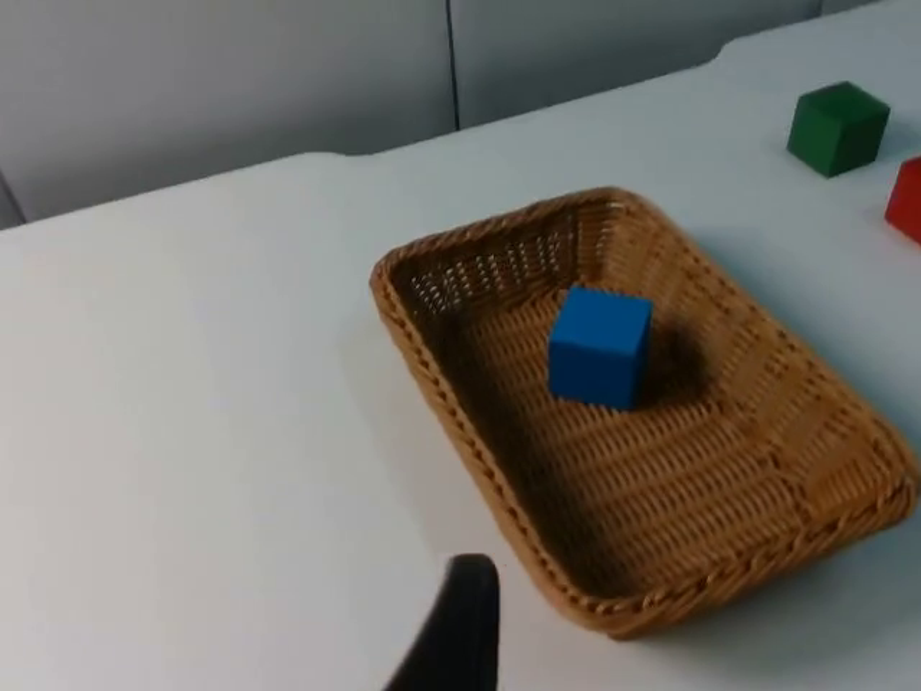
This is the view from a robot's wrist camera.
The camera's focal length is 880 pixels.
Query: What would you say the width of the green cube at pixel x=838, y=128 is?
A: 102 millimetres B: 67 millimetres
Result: B
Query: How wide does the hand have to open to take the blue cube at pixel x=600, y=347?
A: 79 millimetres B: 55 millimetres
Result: B
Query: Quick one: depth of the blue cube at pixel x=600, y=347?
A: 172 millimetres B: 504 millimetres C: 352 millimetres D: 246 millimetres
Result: B
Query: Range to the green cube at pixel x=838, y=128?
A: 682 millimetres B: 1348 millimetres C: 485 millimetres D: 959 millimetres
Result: A
